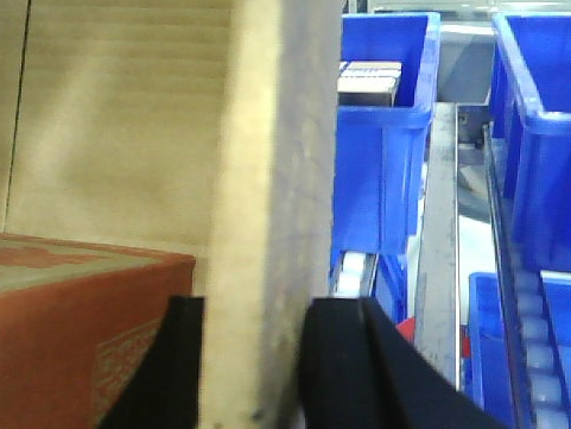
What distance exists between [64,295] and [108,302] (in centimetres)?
3.1

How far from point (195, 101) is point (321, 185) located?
163 mm

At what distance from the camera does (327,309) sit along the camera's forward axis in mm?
108

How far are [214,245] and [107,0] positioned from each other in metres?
0.23

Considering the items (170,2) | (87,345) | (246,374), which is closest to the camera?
(246,374)

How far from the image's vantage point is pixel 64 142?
0.27 m

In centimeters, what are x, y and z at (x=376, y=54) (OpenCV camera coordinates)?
(15.0, -26.4, 95.7)

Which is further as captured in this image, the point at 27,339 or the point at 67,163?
the point at 67,163

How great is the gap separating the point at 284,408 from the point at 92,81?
0.699 ft

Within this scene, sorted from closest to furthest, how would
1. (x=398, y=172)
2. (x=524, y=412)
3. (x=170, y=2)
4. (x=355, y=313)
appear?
1. (x=355, y=313)
2. (x=170, y=2)
3. (x=524, y=412)
4. (x=398, y=172)

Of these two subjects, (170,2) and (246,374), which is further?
(170,2)

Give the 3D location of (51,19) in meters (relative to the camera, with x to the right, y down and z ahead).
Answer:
(-0.112, -0.094, 0.276)

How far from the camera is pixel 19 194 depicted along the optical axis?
285 mm

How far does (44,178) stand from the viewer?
28.1cm

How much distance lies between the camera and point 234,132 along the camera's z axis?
0.245 feet

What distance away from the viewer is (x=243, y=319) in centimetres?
7.4

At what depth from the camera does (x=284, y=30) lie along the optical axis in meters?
0.08

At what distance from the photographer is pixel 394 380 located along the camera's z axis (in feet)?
0.28

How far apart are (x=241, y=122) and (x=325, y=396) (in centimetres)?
4.1

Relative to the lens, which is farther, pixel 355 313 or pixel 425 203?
pixel 425 203

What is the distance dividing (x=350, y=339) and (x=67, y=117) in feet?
0.70

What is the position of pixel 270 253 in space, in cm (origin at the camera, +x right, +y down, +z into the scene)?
(-0.2, 0.5, 7.6)

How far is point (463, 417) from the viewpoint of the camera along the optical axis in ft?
0.25
